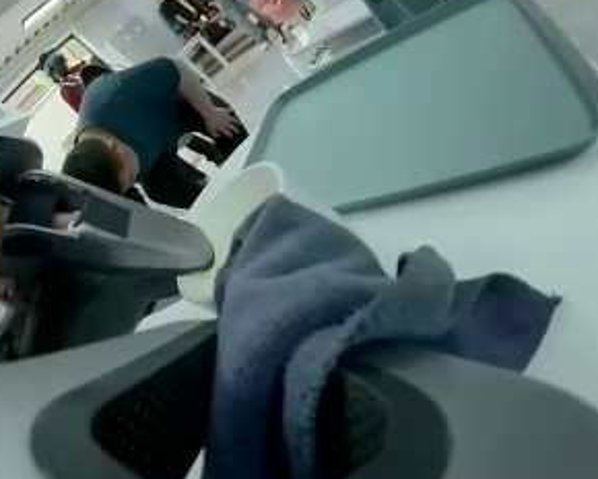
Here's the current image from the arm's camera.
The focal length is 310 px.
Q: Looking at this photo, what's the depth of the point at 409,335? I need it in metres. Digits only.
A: 0.093
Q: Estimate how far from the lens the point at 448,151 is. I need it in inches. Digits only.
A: 8.2
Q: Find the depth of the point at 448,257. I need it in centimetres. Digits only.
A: 17.3
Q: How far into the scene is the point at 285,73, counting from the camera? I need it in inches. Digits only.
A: 96.2
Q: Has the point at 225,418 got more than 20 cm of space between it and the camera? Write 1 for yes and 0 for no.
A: 0
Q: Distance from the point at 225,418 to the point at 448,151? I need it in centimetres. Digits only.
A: 20.4
